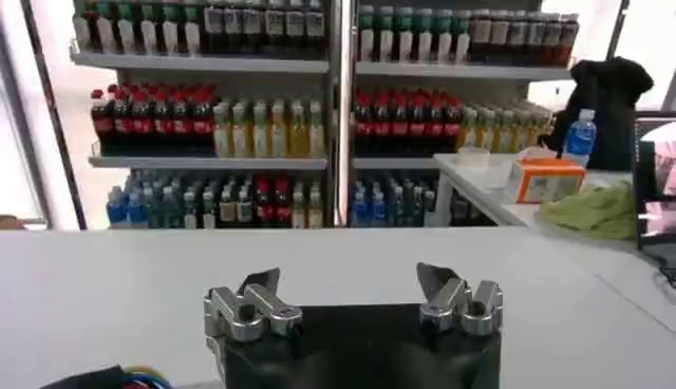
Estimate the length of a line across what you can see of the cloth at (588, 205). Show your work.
True size ≈ 10.1 cm
Opposite edges: (588, 187), (588, 236)
Size in pixels = 236 - 187 = 49 px
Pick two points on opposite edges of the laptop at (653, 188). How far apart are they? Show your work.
True size ≈ 26.3 cm
Opposite edges: (653, 112), (653, 258)
Size in pixels = 258 - 112 = 146 px
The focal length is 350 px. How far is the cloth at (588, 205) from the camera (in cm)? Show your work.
Depth = focal length * true size / size in pixels = 350 * 10.1 / 49 = 72.1 cm
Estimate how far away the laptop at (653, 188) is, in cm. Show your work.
Depth = focal length * true size / size in pixels = 350 * 26.3 / 146 = 63.0 cm
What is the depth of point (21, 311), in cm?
42.4
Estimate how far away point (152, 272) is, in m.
0.51
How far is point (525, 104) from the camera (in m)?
1.55
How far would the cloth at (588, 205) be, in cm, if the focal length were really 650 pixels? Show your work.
Depth = focal length * true size / size in pixels = 650 * 10.1 / 49 = 134.0 cm
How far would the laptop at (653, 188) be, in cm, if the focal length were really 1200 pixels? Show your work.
Depth = focal length * true size / size in pixels = 1200 * 26.3 / 146 = 216.2 cm
